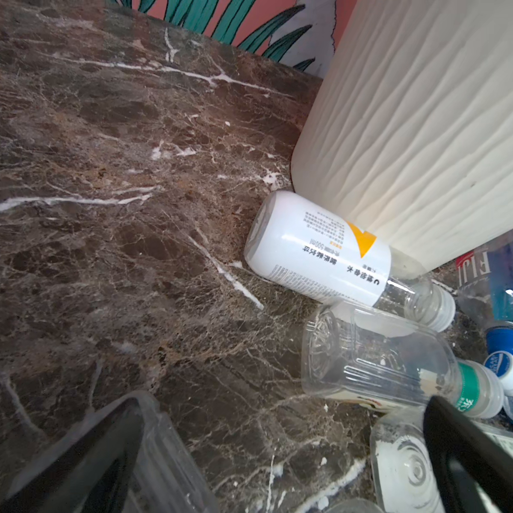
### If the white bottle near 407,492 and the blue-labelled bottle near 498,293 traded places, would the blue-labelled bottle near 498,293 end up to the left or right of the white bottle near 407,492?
Left.

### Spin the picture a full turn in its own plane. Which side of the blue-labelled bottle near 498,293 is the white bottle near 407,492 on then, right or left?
Left.

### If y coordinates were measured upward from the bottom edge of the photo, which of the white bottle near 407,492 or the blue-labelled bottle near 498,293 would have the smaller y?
The white bottle.

